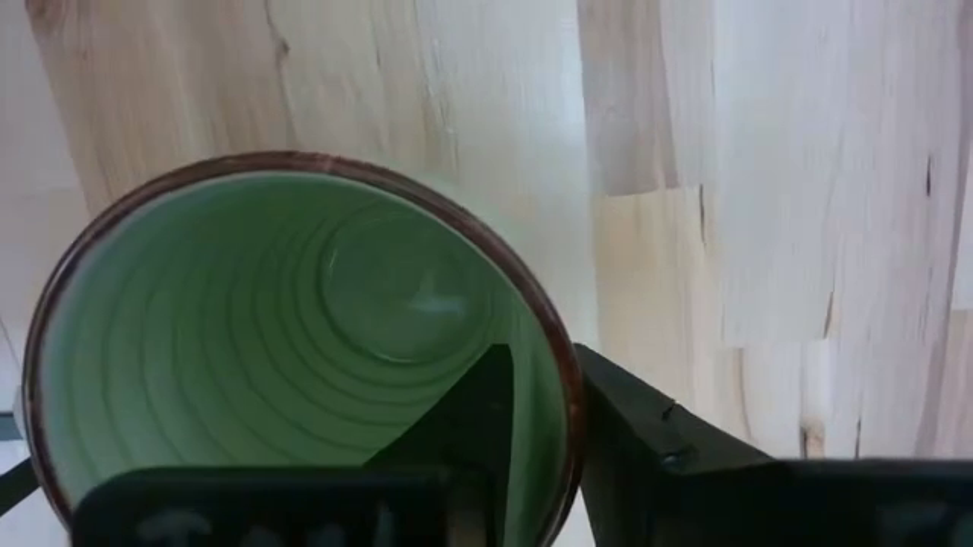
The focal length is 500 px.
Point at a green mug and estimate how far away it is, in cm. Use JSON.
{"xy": [278, 298], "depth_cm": 14.6}
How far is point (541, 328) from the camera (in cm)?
8.1
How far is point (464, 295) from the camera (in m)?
0.174
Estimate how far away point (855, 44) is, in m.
0.161
